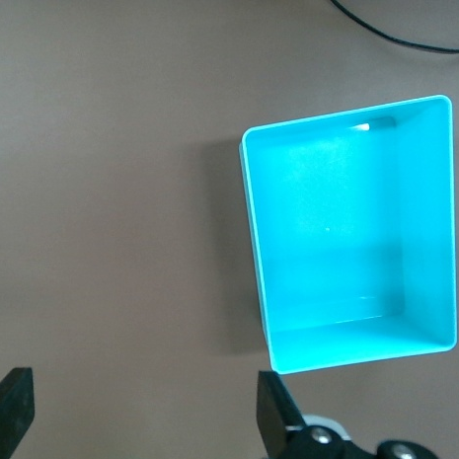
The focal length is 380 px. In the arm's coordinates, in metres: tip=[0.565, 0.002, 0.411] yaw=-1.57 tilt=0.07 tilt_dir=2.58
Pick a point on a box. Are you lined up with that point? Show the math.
Box: at (349, 347)
Spot straight below the gripper: (174, 229)
Offset right in the picture ≈ 0.241 m
Offset up in the picture ≈ -0.158 m
Picture right, in the arm's axes = (cos(yaw), sin(yaw)) = (cos(-1.57), sin(-1.57)) = (0.001, -1.000)
Picture up, in the arm's axes = (-sin(yaw), cos(yaw)) = (1.000, 0.001)
Move = offset right * picture right + offset up * picture up = 0.241 * (0.001, -1.000) + (-0.158) * (1.000, 0.001) = (-0.158, -0.241) m
Goal = tip + move = (0.565, 0.002) + (-0.158, -0.241) = (0.407, -0.239) m
Length of the move = sqrt((-0.158)^2 + (-0.241)^2) = 0.288 m
Lined up (within 0.02 m)? 0.288 >= 0.02, so no
